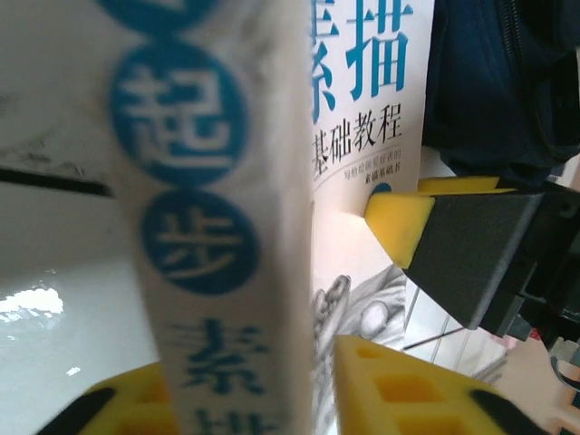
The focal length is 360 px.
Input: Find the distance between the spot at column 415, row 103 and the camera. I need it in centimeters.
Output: 17.6
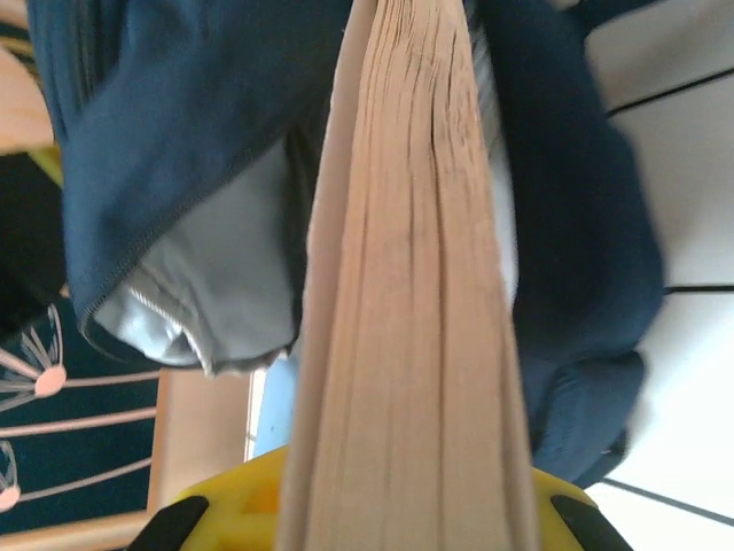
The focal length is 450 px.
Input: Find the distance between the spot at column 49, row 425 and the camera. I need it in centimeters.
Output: 58.7
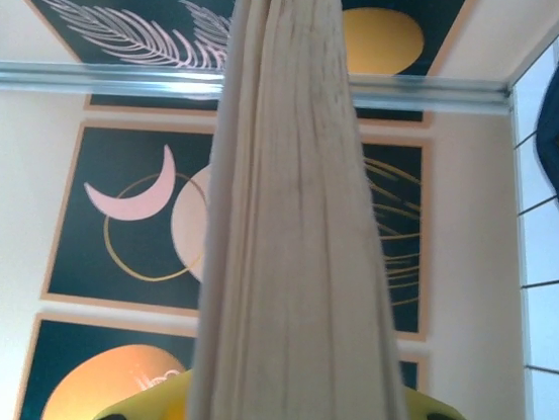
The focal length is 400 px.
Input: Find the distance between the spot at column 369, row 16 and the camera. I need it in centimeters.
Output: 56.2
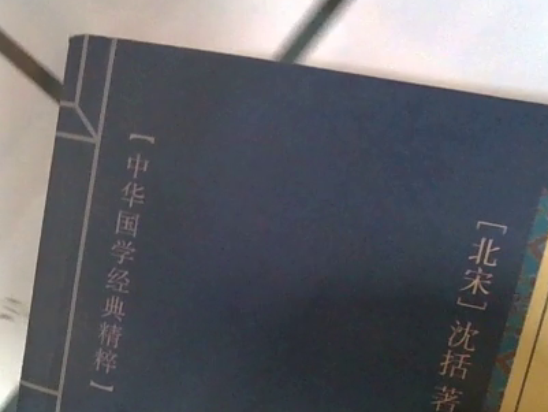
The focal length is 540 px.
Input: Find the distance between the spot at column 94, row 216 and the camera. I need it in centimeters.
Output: 10.1
